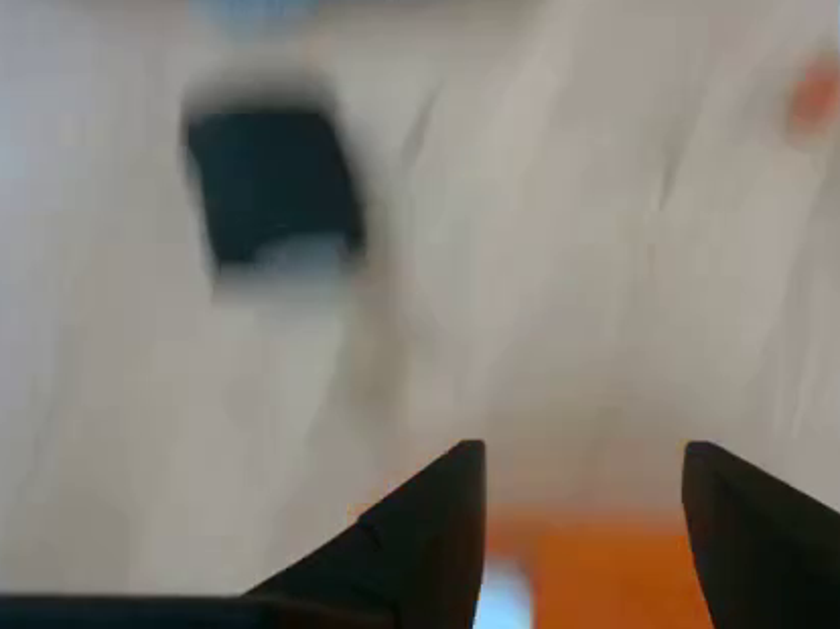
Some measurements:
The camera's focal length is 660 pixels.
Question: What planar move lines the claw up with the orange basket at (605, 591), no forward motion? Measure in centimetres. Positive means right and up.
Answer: [2, -10]

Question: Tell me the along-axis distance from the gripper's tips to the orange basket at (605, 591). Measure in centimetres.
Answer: 9

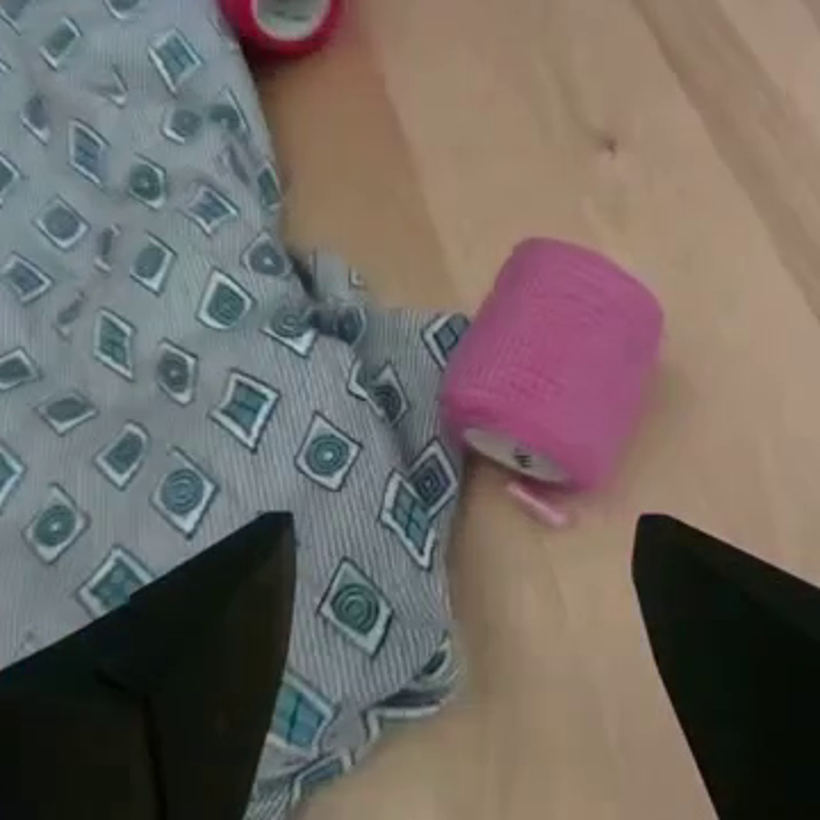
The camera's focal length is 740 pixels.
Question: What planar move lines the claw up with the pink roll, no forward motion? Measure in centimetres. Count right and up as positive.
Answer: [3, 1]

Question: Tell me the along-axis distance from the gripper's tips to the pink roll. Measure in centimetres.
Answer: 8

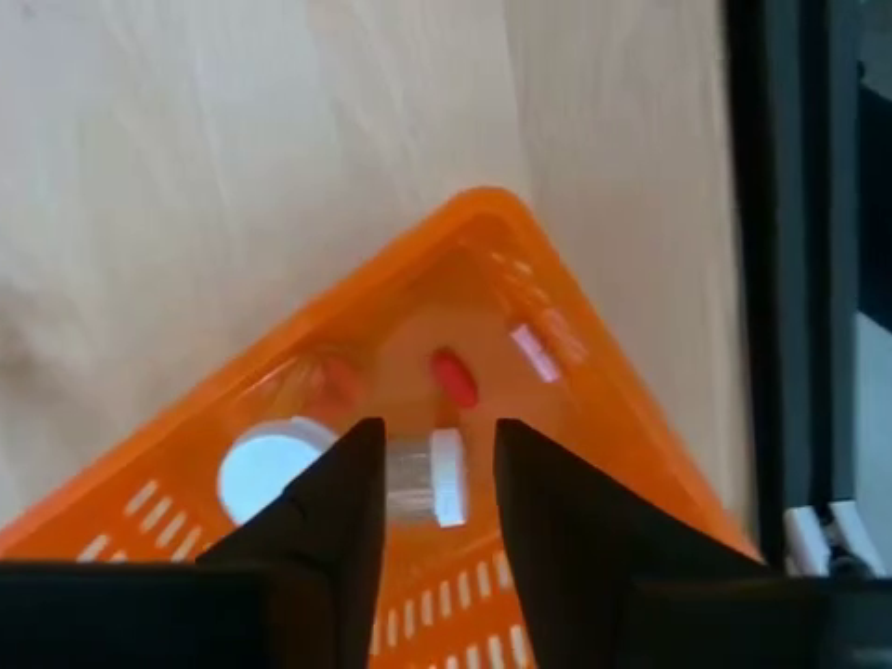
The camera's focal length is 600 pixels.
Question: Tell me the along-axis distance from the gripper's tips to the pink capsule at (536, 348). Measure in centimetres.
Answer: 6

